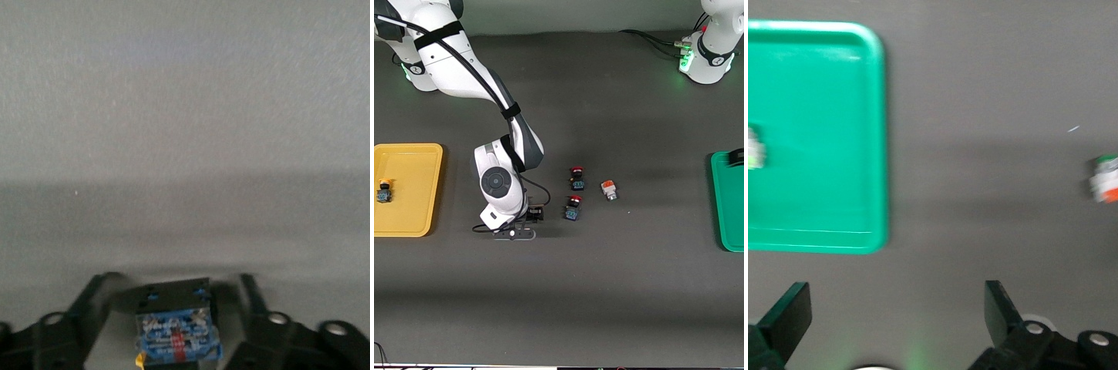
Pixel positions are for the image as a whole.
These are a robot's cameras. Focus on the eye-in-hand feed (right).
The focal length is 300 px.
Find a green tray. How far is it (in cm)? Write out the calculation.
Pixel: (847, 115)
Endpoints: (779, 21), (779, 250)
Size in the image = 250 − 21 = 229 px
Actual size ≈ 33.4 cm
Distance = focal length × actual size ÷ size in the image = 300 × 33.4 ÷ 229 = 43.8 cm
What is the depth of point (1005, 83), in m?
0.41
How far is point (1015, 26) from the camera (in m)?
0.38
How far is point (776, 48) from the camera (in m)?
0.40
